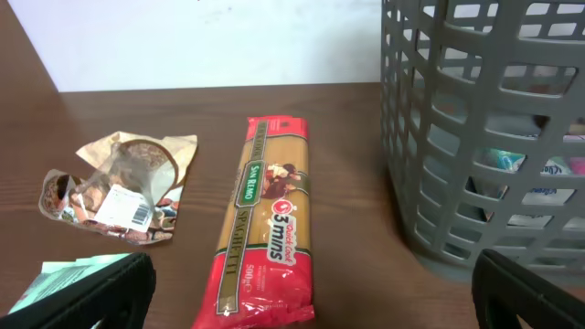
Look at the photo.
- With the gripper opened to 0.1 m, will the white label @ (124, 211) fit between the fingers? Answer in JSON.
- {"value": true}
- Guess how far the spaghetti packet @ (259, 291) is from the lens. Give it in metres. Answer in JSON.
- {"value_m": 0.225}
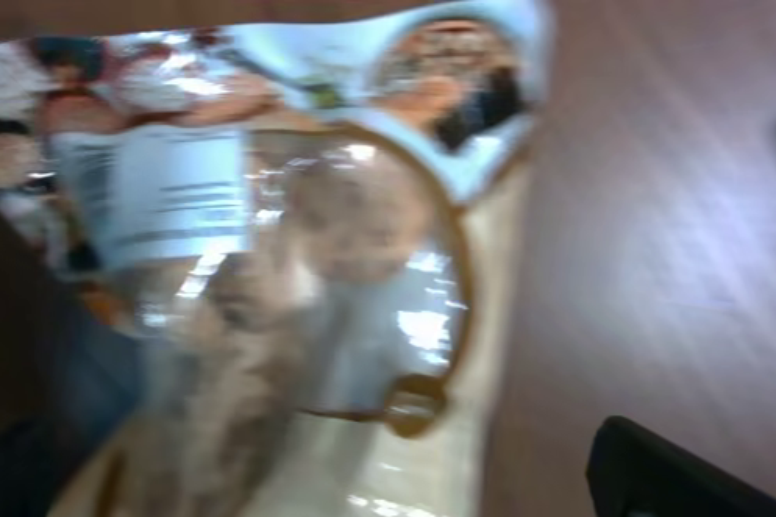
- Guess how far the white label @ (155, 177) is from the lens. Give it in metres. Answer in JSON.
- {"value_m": 0.123}
